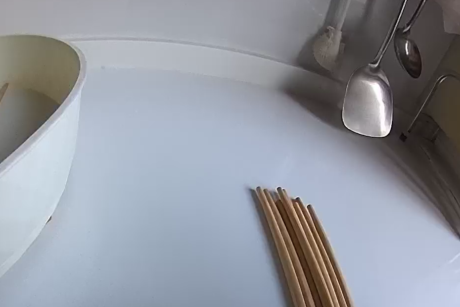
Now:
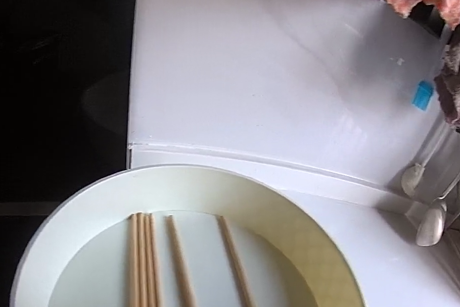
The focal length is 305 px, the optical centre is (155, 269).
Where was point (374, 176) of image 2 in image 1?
[271, 47]
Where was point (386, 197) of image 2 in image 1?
[296, 74]
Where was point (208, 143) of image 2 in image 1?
hidden
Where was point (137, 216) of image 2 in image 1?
out of view
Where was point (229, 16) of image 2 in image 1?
out of view
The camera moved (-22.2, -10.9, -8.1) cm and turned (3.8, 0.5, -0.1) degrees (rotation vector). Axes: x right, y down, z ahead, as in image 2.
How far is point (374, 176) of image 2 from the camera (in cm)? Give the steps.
In image 1: (271, 47)
Lens distortion: too large to triangulate
Estimated depth ≈ 39.2 cm
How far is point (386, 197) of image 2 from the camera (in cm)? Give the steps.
In image 1: (296, 74)
Lens distortion: too large to triangulate
Estimated depth ≈ 40.9 cm
